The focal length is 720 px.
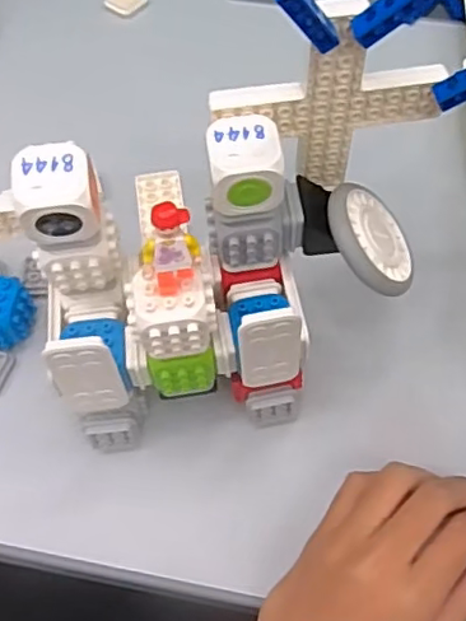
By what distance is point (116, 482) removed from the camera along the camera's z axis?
383 mm

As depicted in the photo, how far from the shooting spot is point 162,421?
15.58 inches

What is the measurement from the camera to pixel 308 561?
32.6cm

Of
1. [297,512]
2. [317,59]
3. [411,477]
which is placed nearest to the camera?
[317,59]

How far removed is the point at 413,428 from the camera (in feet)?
1.269

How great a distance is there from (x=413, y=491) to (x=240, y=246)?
0.452 ft

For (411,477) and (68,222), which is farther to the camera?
(411,477)

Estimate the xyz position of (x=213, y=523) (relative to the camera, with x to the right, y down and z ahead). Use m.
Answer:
(-0.010, 0.111, 0.376)

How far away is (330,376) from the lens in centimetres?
39.9

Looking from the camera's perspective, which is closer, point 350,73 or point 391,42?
point 350,73

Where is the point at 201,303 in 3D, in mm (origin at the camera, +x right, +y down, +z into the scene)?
(-13, -3, 303)

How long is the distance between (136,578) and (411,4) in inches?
11.58

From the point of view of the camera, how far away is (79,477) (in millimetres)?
384

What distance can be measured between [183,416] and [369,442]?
0.102m

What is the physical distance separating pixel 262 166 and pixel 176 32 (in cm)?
34.1

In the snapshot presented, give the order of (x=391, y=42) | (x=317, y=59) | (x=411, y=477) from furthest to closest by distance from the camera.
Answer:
(x=391, y=42) → (x=411, y=477) → (x=317, y=59)

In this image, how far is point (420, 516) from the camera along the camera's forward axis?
318 millimetres

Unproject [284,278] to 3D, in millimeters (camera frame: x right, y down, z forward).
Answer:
(26, -16, 358)

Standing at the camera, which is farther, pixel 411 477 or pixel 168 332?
pixel 411 477

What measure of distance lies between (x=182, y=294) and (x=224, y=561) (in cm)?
15.2

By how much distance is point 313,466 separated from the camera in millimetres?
380

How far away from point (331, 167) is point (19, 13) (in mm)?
351

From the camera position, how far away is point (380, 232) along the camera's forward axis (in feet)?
1.113
